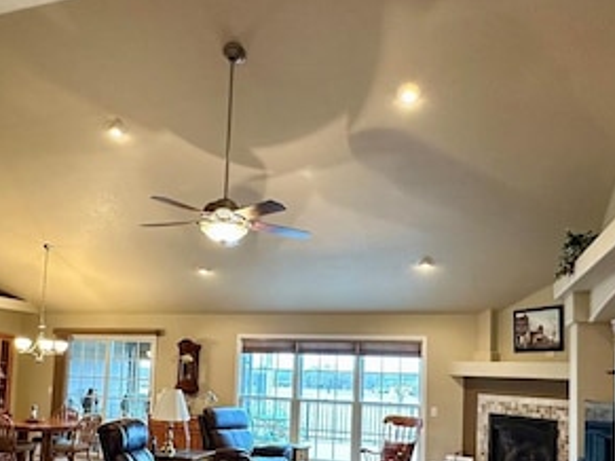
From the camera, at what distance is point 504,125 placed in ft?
16.2

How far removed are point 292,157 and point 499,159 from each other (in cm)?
183

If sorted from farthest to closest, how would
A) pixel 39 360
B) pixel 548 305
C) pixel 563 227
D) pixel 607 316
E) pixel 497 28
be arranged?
1. pixel 39 360
2. pixel 548 305
3. pixel 563 227
4. pixel 607 316
5. pixel 497 28

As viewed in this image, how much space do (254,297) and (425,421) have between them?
299 centimetres

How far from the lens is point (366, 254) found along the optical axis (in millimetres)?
6917

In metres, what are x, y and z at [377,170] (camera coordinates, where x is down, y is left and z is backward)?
(-0.50, -0.64, -5.59)

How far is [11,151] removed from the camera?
5.89 meters

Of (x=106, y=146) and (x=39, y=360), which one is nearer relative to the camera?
(x=106, y=146)

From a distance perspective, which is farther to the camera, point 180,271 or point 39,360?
point 39,360

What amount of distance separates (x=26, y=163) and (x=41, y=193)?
501 mm

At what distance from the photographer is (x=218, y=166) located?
5.66 m

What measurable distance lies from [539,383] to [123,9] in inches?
233

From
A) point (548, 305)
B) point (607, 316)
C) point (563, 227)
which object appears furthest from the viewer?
point (548, 305)

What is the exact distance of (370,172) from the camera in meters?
5.62

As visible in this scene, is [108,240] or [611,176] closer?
[611,176]

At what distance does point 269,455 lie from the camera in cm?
680

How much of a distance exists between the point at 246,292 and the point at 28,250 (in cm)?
303

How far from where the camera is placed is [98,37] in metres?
4.50

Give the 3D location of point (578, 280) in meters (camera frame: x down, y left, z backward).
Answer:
(0.45, -2.21, -4.82)

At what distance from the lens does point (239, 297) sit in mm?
8348

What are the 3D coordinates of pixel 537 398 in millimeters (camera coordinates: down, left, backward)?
(2045, -2748, -6722)

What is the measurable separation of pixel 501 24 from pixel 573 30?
47 centimetres

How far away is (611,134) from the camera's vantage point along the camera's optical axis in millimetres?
4867
